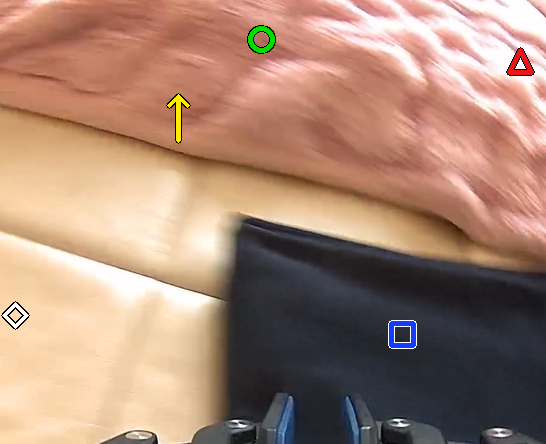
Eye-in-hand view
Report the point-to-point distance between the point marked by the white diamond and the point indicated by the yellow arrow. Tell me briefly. Around 17.6 cm, point to point.
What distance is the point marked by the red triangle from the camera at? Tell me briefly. I'd estimate 45.6 cm.
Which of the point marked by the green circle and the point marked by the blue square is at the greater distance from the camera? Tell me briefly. The point marked by the green circle is more distant.
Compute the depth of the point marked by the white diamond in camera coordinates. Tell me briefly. The depth is 20.2 cm.
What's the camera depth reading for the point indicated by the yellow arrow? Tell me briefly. About 30.2 cm from the camera.
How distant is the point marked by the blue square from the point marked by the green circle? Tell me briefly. Approximately 23.3 cm.
